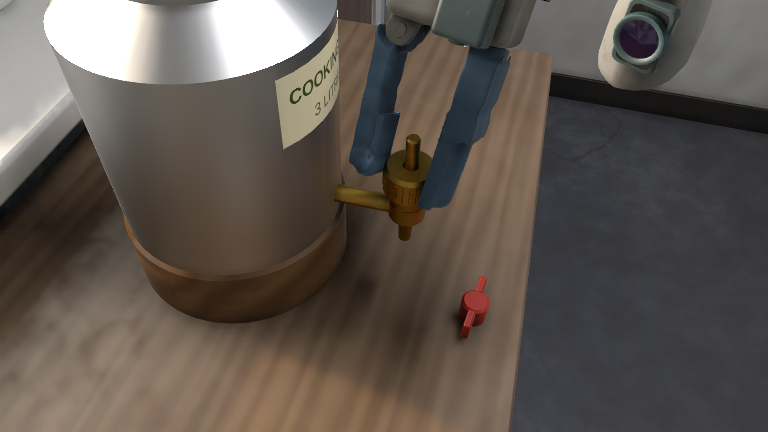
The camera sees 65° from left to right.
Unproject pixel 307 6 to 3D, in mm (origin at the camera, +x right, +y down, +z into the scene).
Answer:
(-44, -120, 345)

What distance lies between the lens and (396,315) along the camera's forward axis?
1.583ft

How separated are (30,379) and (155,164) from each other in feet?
0.692

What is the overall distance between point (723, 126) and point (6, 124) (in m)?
2.105

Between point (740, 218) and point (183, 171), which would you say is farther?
point (740, 218)

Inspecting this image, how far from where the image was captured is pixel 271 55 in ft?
1.056

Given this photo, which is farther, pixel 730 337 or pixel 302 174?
pixel 730 337

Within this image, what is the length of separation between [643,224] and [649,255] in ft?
0.370

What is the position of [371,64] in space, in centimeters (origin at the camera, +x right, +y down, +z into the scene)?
(-0.8, -10.0, 39.5)

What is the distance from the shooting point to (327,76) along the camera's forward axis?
14.56 inches

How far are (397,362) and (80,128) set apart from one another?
1.417 feet

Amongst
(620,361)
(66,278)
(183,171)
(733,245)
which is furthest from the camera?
(733,245)

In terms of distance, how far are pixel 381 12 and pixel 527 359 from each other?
47.69 inches

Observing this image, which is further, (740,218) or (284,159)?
(740,218)

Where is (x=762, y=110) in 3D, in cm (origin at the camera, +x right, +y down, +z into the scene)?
(121.8, -34.0, 193.3)

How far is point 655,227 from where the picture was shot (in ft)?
5.571

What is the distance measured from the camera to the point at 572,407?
133.3cm

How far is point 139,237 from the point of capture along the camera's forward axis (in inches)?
17.06

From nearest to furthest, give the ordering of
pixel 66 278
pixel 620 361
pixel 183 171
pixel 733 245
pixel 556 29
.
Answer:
pixel 183 171
pixel 66 278
pixel 620 361
pixel 733 245
pixel 556 29

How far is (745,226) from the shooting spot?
171.2cm

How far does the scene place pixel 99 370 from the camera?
0.442 metres

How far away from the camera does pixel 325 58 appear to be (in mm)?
358

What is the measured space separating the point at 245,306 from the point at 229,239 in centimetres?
7.7
